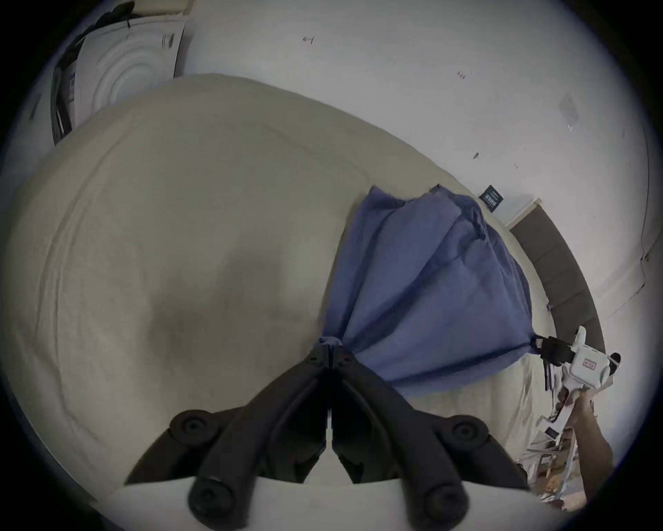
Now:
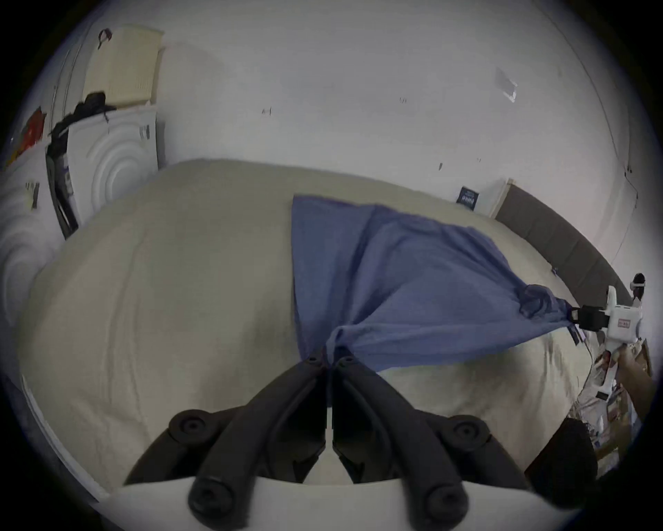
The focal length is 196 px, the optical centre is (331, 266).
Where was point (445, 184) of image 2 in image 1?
[474, 175]
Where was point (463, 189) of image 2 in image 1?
[490, 188]
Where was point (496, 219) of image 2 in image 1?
[512, 233]
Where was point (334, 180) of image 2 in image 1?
[360, 127]
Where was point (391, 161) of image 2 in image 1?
[427, 131]
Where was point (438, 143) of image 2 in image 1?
[482, 132]
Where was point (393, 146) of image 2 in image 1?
[435, 116]
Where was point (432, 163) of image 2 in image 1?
[468, 149]
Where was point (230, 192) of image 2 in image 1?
[238, 106]
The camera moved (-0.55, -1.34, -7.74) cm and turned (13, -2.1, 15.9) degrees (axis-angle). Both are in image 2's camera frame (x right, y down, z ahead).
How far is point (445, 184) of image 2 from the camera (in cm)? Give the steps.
Match in image 1: (474, 175)
Lens distortion: too large to triangulate
Depth ≈ 101.1 cm
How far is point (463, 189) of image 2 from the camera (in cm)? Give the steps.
Match in image 1: (490, 188)
Lens distortion: too large to triangulate
Depth ≈ 103.2 cm
